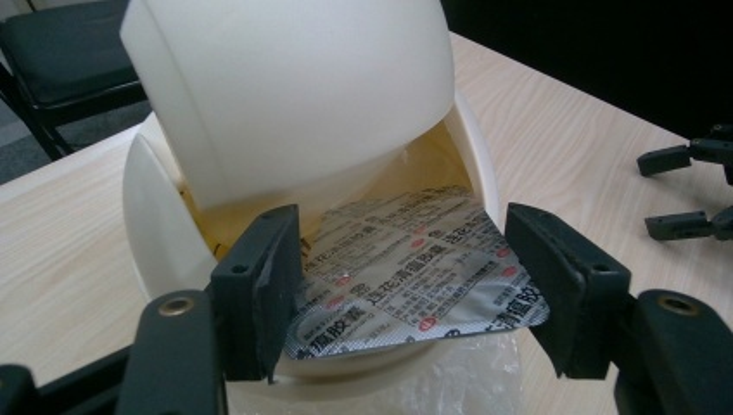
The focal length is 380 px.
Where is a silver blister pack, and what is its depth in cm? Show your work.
Pixel: (415, 277)
Opposite edges: (304, 284), (514, 252)
Apparent size = √((514 − 304)² + (284 − 252)²) = 212 px
True size ≈ 5.3 cm
Distance from the camera = focal length × true size ÷ apparent size = 380 × 5.3 ÷ 212 = 9.5 cm
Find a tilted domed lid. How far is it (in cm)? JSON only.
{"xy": [286, 95], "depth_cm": 8.6}
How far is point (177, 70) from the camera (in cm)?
8.0
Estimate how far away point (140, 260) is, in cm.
11.2
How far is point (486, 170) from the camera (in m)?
0.138
